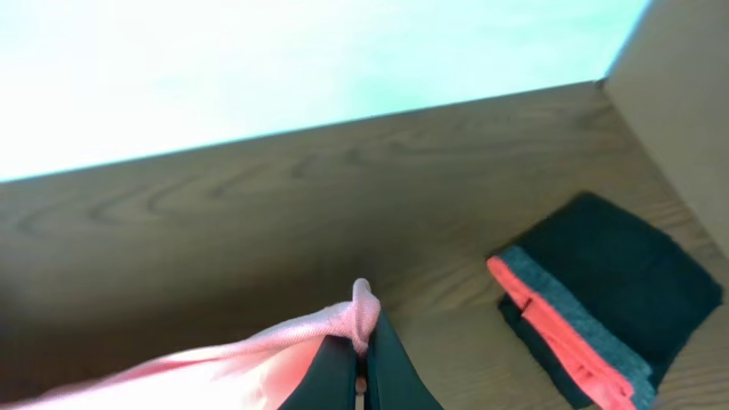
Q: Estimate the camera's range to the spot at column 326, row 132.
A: about 64.2 cm
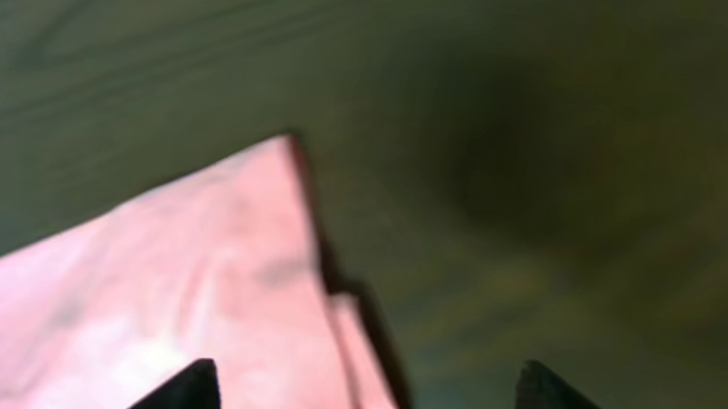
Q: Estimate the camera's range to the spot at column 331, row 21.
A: about 26.5 cm
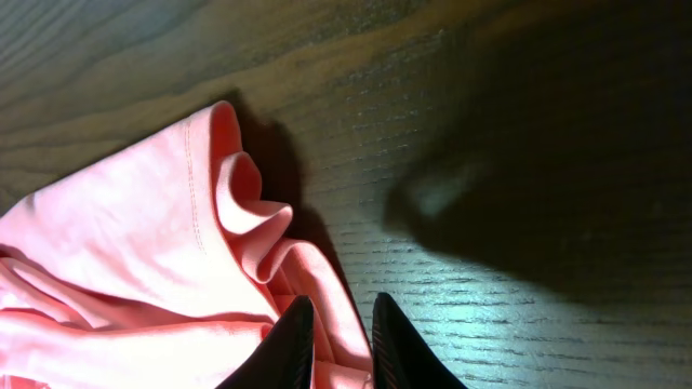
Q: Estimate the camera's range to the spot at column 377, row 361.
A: about 8.4 cm
